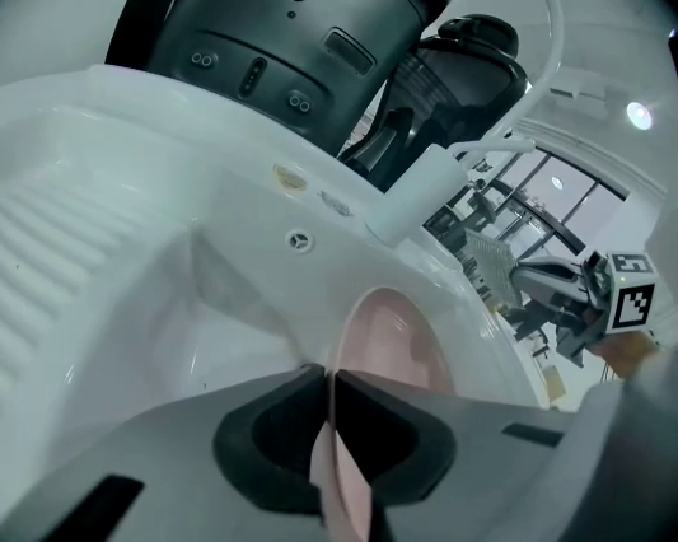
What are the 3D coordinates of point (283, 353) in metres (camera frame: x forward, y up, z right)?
(0.219, -0.102, -0.069)

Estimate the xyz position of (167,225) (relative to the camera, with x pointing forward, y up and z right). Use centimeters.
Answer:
(12.3, 3.9, -14.0)

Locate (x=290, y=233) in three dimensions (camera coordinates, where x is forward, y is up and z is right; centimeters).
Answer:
(17.8, 3.6, -4.6)

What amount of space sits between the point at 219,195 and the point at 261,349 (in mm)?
171

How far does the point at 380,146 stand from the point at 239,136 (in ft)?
1.77

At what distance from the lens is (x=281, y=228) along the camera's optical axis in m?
0.17

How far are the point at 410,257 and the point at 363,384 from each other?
201 millimetres

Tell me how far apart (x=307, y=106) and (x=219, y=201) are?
384mm

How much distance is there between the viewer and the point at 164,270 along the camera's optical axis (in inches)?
4.33

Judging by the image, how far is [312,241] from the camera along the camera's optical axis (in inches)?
7.41

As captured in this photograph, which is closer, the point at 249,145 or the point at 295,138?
the point at 249,145

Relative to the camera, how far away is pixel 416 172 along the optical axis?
0.19 m

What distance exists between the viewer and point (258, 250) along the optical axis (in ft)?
0.59

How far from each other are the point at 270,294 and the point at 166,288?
0.370 ft

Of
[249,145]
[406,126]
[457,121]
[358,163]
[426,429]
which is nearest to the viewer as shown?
[426,429]

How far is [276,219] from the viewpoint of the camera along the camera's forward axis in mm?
167

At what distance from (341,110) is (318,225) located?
1.335 feet

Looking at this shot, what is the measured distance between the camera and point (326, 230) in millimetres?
186

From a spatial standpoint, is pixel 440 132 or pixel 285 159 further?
pixel 440 132

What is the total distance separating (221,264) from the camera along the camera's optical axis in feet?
0.58

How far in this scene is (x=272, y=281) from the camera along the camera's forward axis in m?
0.20

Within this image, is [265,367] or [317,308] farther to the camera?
[317,308]

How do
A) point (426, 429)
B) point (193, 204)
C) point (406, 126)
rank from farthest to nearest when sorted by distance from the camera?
point (406, 126) → point (193, 204) → point (426, 429)
